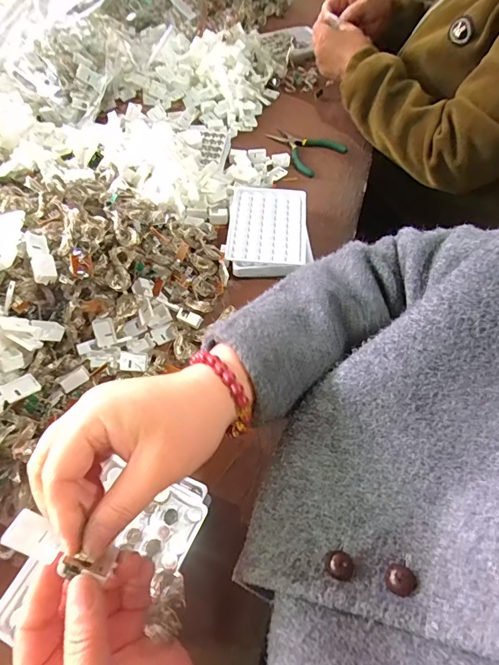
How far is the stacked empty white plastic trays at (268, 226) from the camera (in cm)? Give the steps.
Opposite edges: (268, 188), (268, 277)
True size parallel to the image plane ≈ 11.4 cm
Apparent size = 277 − 188 = 89 px
Focal length ≈ 410 px
Depth = focal length × true size / apparent size = 410 × 11.4 / 89 = 52.5 cm
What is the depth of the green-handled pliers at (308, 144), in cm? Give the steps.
Opposite edges: (266, 136), (348, 150)
True size parallel to the image plane ≈ 13.1 cm
Apparent size = √((348 − 266)² + (150 − 136)²) = 83 px
Depth = focal length × true size / apparent size = 410 × 13.1 / 83 = 64.7 cm
